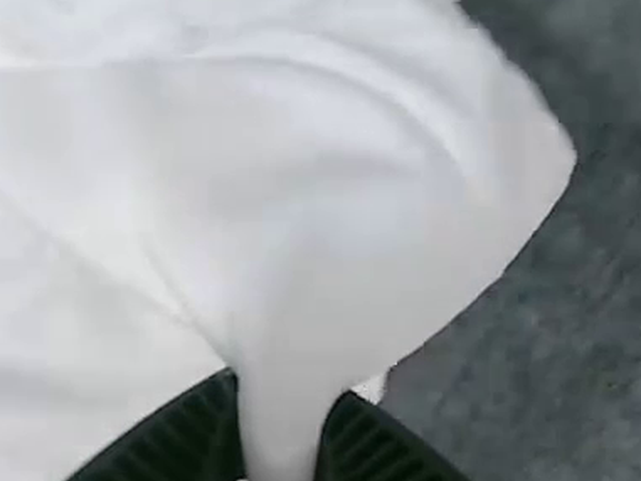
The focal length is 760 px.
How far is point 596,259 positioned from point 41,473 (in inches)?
6.87

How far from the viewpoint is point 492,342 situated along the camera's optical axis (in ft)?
0.780

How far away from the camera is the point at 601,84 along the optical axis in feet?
0.728

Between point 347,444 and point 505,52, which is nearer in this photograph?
point 347,444

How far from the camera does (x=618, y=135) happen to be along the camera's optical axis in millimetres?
226

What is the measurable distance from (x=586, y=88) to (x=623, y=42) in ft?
0.052

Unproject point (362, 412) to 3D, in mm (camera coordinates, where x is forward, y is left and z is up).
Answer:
(117, -6, -27)

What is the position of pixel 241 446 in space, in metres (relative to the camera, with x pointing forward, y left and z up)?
(0.120, 0.013, -0.033)

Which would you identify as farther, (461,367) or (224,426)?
(461,367)

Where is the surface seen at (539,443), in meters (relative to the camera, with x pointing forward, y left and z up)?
(0.248, -0.071, -0.066)

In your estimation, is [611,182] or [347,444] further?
[611,182]

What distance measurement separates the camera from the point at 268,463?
120 millimetres

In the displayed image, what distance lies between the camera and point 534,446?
0.249m

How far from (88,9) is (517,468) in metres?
0.189

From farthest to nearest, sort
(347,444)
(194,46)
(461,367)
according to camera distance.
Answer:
(461,367), (194,46), (347,444)

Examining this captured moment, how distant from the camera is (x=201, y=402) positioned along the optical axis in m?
0.119

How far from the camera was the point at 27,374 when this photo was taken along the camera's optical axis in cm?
20.8

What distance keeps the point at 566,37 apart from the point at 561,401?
11.2 cm

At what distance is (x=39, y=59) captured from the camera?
0.192 m

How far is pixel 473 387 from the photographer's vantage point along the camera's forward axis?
24.1 centimetres

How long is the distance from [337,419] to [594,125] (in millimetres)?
146

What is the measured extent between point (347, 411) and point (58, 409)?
0.394ft

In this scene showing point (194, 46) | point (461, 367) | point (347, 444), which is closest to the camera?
point (347, 444)
